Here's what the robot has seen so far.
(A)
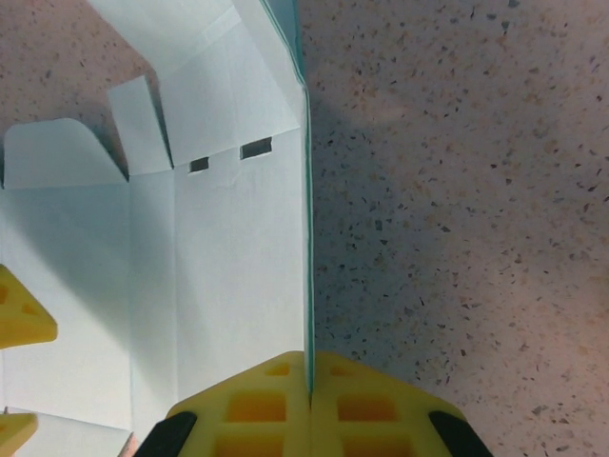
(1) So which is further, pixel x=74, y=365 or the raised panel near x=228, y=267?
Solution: pixel x=74, y=365
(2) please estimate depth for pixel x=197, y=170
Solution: 7.4 in
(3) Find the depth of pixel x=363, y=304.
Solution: 6.7 in
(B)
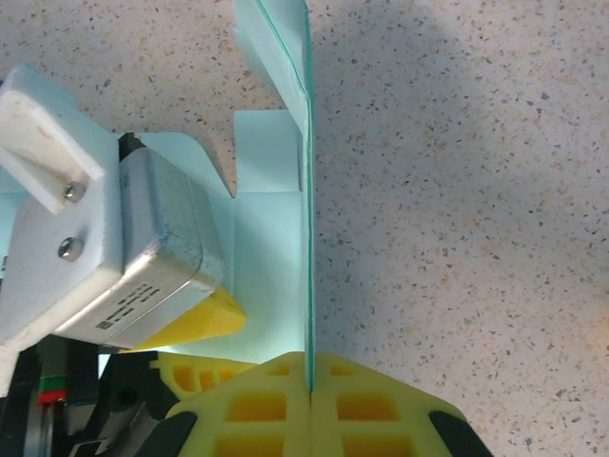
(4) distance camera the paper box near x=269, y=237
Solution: 8.4 in
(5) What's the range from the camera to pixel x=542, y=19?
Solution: 8.4 in
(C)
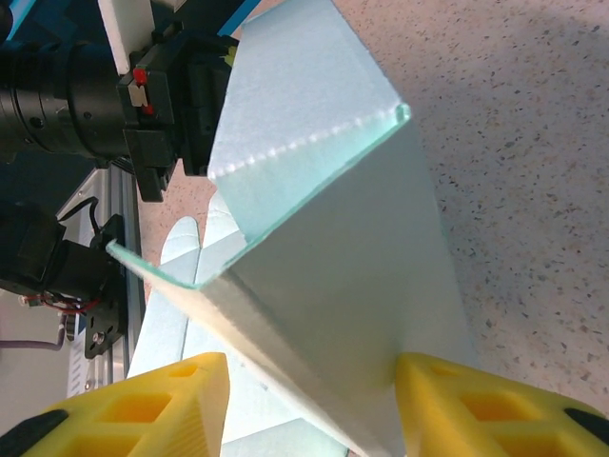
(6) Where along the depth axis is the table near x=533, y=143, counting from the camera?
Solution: 8.6 in
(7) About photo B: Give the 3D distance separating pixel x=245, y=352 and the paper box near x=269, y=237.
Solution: 2.6 in
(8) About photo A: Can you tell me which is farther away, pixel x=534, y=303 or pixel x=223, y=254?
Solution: pixel x=223, y=254
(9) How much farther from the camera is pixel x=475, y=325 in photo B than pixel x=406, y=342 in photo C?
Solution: 4.7 in
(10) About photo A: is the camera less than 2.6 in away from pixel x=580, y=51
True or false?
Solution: false
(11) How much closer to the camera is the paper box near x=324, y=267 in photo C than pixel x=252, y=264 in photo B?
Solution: 5.8 in
